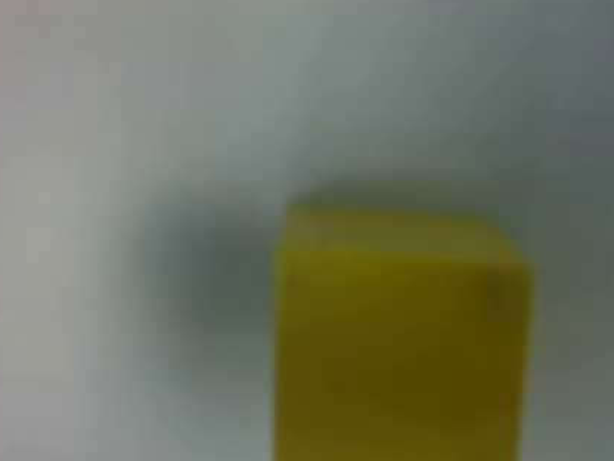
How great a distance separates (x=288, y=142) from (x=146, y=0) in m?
0.035

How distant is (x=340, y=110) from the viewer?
16.4 cm

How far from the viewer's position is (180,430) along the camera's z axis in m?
0.174

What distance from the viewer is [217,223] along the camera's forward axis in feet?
0.551

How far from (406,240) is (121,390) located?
6.7 cm

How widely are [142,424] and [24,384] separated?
23 millimetres

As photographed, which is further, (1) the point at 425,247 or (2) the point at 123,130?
(2) the point at 123,130

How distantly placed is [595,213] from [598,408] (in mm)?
39

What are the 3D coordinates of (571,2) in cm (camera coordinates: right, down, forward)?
(4.8, -4.1, 16.1)

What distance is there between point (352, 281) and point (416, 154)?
0.044 metres

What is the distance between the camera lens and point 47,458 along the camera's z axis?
0.576ft

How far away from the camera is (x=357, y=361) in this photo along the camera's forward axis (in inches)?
5.16

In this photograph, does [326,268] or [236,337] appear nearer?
[326,268]

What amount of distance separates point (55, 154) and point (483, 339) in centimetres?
8.5

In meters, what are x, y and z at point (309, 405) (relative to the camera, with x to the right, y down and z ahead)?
(0.000, 0.026, 0.132)

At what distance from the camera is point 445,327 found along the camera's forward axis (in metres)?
0.131

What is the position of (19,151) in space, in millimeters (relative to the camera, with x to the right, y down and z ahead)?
(-52, -14, 166)

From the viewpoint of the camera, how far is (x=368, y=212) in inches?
6.58

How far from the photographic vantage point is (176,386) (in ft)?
0.568

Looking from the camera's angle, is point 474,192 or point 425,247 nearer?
point 425,247

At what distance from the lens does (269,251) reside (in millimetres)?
169
